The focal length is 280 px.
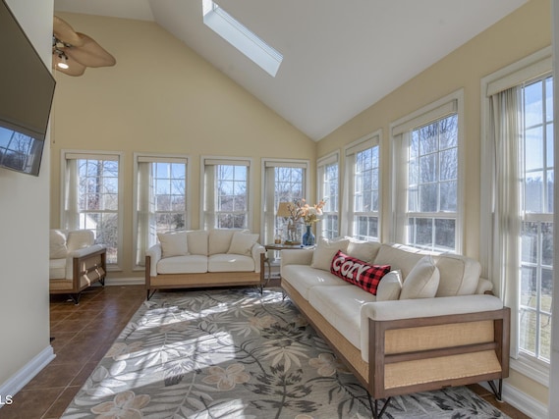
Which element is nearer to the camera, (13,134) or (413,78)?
(13,134)

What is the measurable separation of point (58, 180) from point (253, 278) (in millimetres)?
3568

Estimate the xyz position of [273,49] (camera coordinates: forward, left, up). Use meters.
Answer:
(3.58, 0.08, 2.05)

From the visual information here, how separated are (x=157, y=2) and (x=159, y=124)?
174 centimetres

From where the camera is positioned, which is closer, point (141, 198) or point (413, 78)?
point (413, 78)

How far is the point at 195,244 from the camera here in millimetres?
4514

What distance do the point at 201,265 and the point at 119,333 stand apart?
1.36 meters

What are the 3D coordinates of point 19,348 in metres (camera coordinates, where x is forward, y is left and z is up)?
(1.94, 1.83, -0.98)

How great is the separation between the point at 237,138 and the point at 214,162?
60 centimetres

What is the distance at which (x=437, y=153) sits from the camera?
103 inches

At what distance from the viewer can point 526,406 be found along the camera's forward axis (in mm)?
1770

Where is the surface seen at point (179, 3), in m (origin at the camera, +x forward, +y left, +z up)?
(3.77, 1.36, 2.79)

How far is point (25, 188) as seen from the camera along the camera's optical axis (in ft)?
6.62

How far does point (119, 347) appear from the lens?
2.50 metres

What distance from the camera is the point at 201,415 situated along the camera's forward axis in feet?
5.52

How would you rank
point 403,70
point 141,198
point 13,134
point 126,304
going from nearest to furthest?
point 13,134
point 403,70
point 126,304
point 141,198

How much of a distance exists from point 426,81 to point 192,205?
389cm

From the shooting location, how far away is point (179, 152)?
4.87 metres

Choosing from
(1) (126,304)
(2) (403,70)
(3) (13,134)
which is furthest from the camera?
(1) (126,304)

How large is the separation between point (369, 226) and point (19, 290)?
11.6 feet

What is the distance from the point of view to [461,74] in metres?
2.27

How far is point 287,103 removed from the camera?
4.59 meters

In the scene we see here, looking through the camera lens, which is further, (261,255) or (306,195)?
(306,195)
